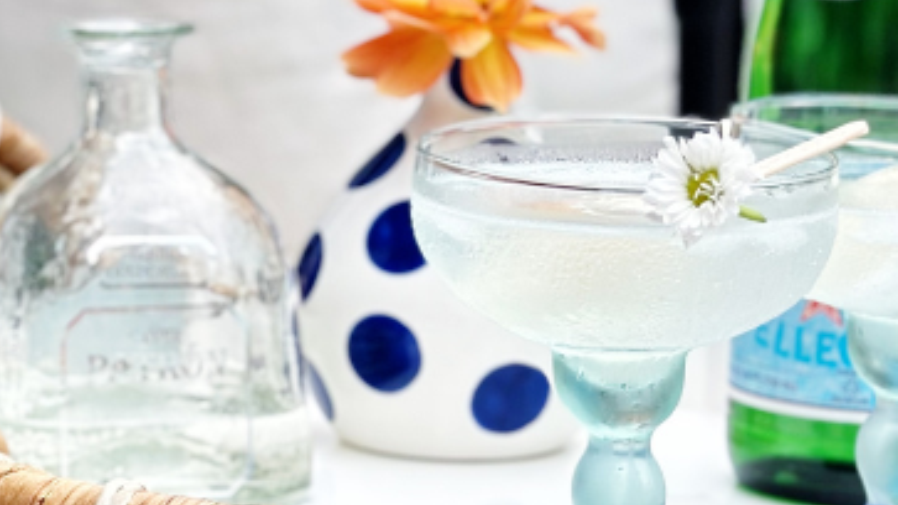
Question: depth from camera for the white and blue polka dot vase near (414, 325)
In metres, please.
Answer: ~1.342 m

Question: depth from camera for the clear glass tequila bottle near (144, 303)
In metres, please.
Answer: ~1.312 m

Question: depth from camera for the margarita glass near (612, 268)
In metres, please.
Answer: ~1.142 m

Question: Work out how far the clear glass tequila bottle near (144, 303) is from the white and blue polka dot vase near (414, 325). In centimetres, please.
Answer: ~11.1 cm

